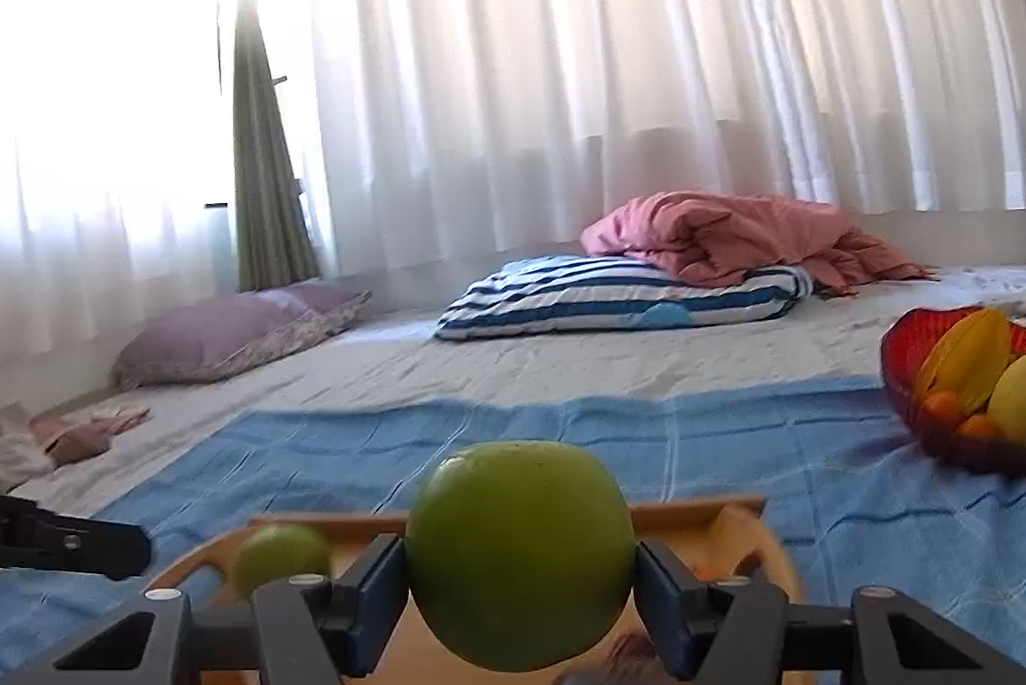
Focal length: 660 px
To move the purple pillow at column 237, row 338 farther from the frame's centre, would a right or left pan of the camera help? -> right
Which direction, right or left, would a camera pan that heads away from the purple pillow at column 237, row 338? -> right
